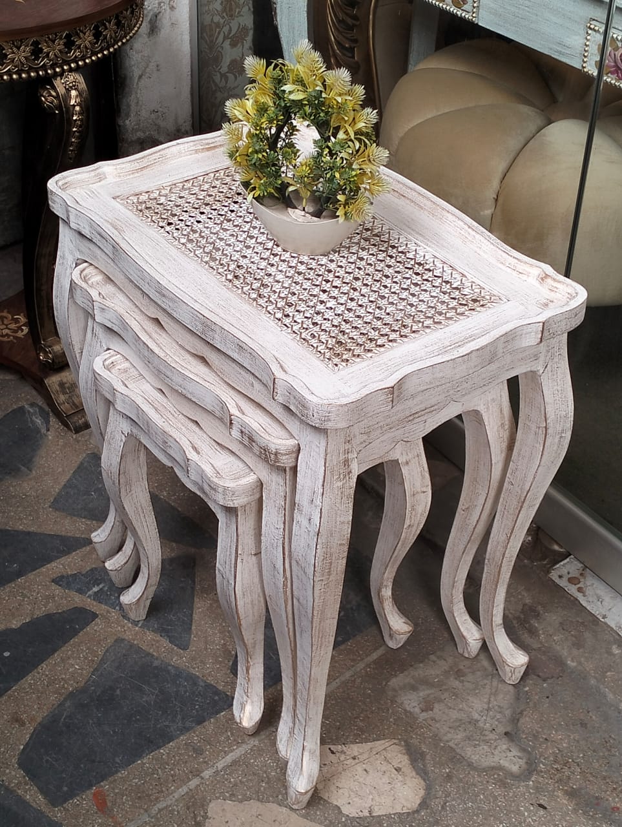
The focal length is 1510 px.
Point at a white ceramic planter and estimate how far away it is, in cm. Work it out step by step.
Pixel: (303, 230)
Edge pixels: (255, 213), (342, 240)
Apparent size = √((342 - 255)² + (240 - 213)²) = 91 px
True size ≈ 10.1 cm
Distance from the camera = focal length × true size / apparent size = 1510 × 10.1 / 91 = 167.6 cm
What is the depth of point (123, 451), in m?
1.77
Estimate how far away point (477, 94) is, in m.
1.98
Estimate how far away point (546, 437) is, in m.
1.70
